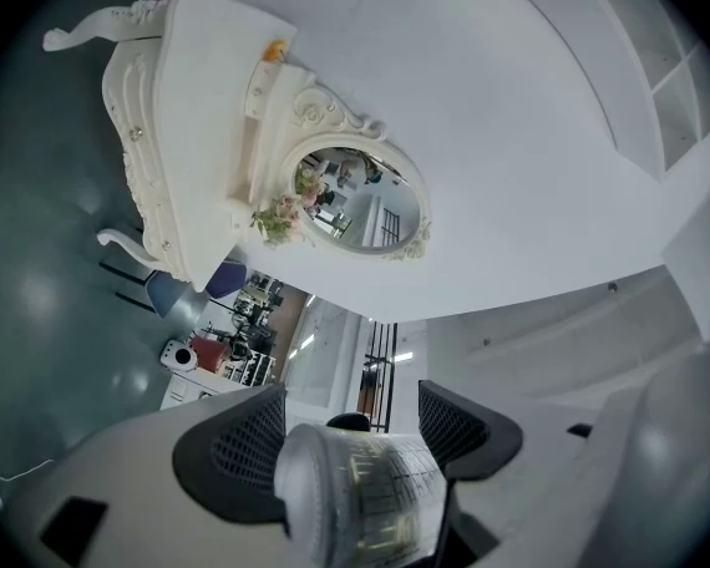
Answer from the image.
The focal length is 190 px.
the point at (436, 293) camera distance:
116 cm.
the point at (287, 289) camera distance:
630 cm.
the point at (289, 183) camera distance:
68 cm.
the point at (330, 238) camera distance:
92 cm.
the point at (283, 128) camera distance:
52 cm.
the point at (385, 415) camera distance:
319 cm.
